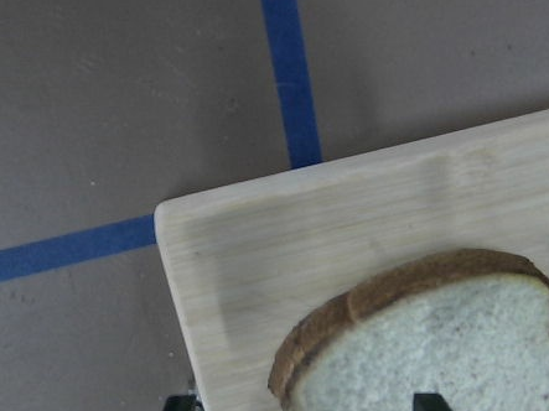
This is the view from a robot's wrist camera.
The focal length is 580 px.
Depth estimate for the point at <97, 251>, please. Give it in inches. -> roughly 7 inches
Distance, the point at <393, 328> to the point at <65, 165>? Give it in inches. -> roughly 4 inches
What depth does the camera see the point at <46, 128> at? Give it in inches. -> roughly 6 inches
Find the depth of the point at <393, 328>. Give it in inches. -> roughly 7 inches
